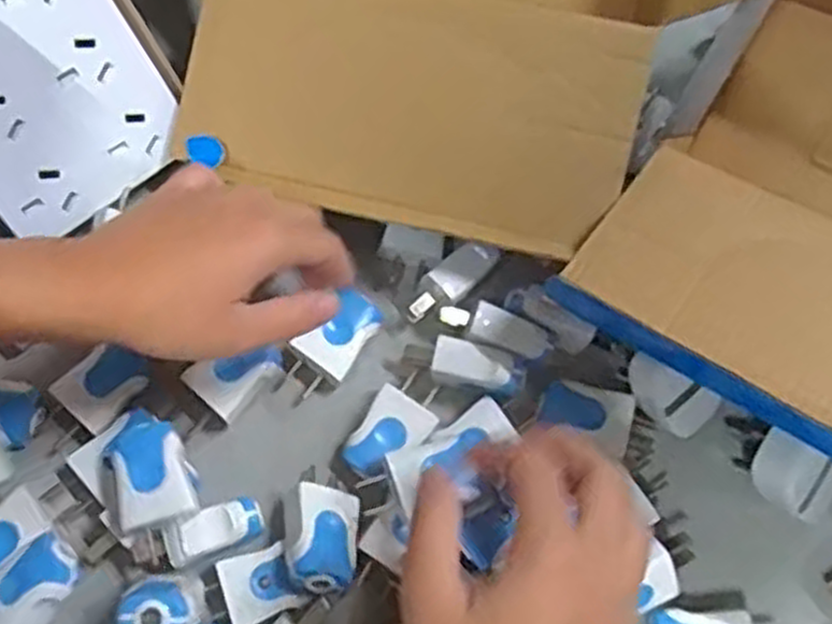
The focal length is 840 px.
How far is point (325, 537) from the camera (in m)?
0.361
